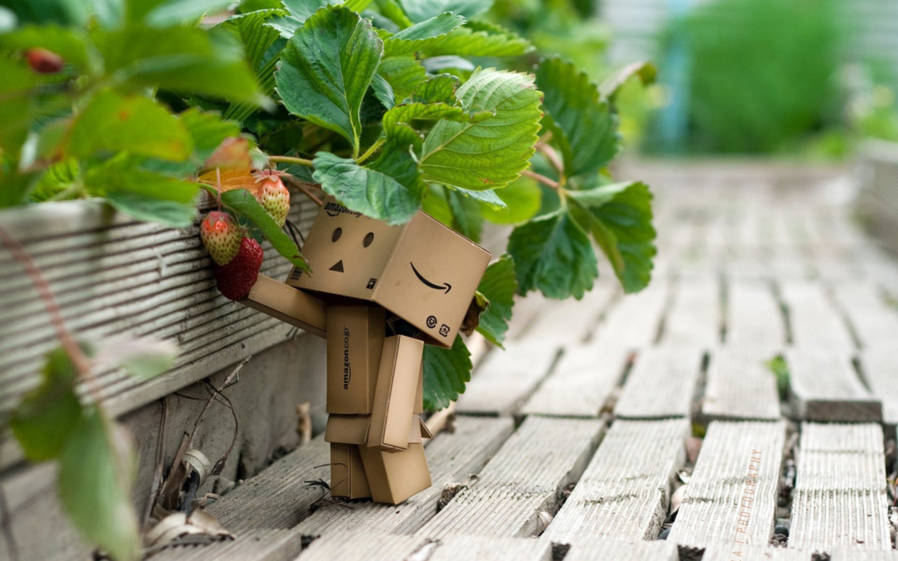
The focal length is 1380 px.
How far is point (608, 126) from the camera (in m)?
0.763
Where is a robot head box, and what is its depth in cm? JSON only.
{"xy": [394, 267], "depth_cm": 59.5}
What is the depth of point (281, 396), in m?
0.701
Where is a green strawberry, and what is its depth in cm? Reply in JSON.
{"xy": [273, 196], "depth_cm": 58.9}
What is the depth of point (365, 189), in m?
0.571
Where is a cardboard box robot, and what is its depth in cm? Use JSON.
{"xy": [375, 336], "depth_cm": 61.5}
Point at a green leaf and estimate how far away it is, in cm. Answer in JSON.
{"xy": [330, 70], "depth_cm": 59.7}
